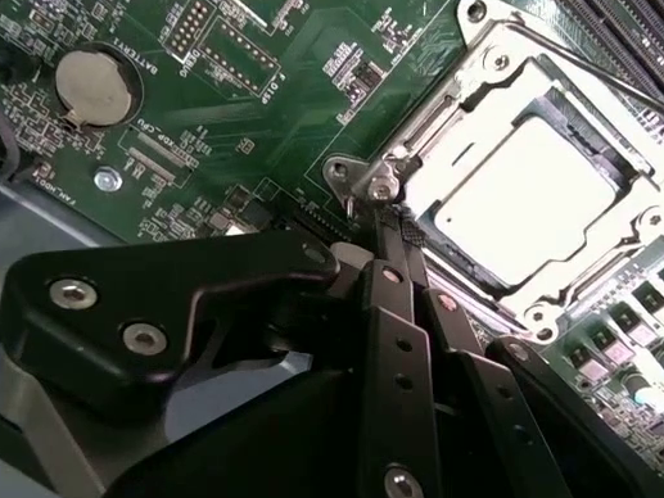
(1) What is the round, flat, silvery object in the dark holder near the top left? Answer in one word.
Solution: Battery
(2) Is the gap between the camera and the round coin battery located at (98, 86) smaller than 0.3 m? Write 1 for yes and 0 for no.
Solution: 1
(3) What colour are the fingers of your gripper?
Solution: The fingers of your gripper are black.
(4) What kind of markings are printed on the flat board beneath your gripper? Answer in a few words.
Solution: White lettering and outlines
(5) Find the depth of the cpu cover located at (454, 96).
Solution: about 0.136 m
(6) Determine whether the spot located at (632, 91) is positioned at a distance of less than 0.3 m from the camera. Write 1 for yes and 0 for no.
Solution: 1
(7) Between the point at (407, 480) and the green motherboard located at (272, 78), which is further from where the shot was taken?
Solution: the green motherboard located at (272, 78)
